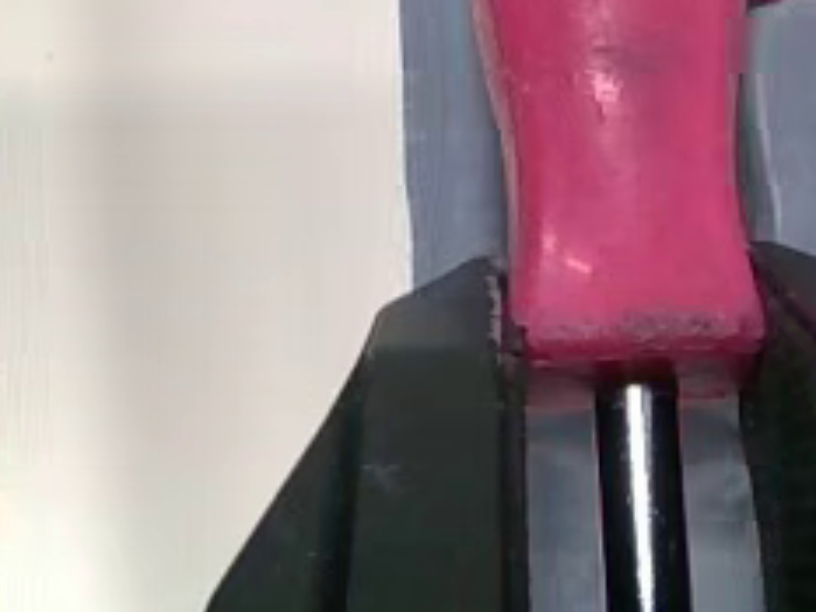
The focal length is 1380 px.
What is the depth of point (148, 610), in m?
0.175
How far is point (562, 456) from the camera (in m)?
0.106
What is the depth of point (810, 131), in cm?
11.8
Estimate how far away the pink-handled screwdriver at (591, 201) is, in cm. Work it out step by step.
Real size: about 1.5 cm
Opposite edges: (513, 207), (733, 191)
Size in pixels = sqrt((733 - 513)^2 + (207 - 191)^2) = 221 px
Distance = focal length * real size / size in pixels = 1380 * 1.5 / 221 = 9.4 cm
